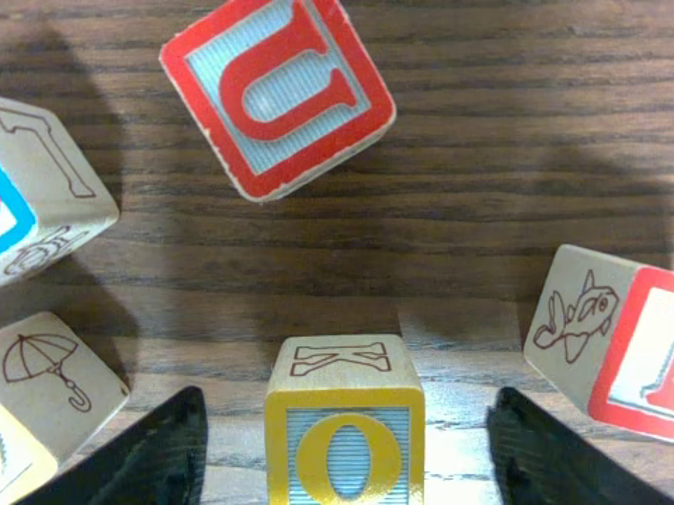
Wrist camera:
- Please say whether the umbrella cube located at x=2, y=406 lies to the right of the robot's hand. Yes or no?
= no
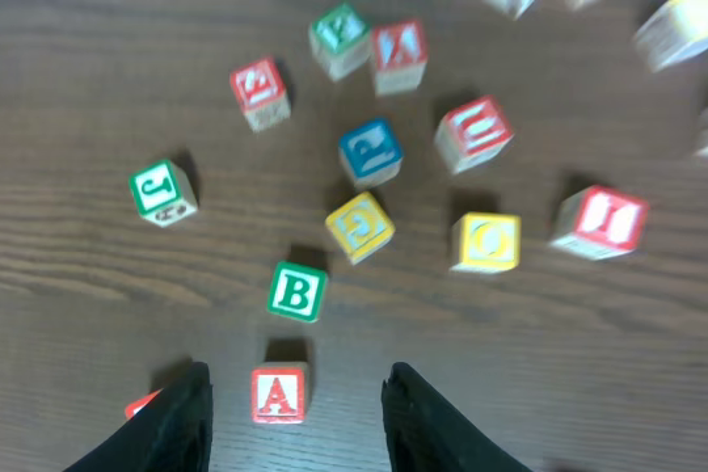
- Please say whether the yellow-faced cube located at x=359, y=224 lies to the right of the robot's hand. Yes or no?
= yes
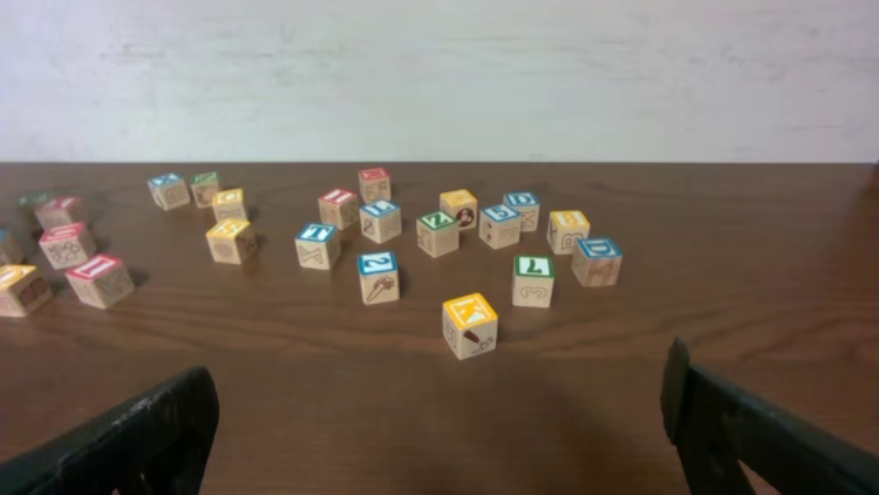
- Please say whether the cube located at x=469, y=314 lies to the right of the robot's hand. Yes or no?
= yes
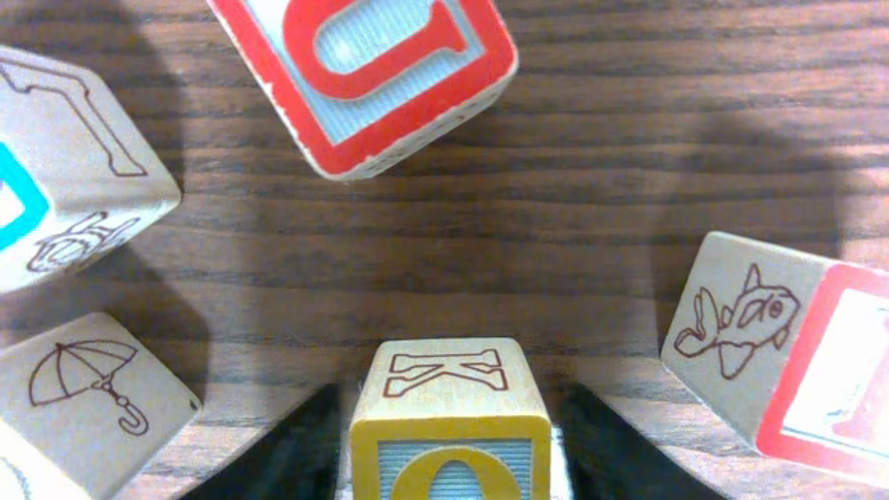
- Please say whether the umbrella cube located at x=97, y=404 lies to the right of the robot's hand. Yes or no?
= no
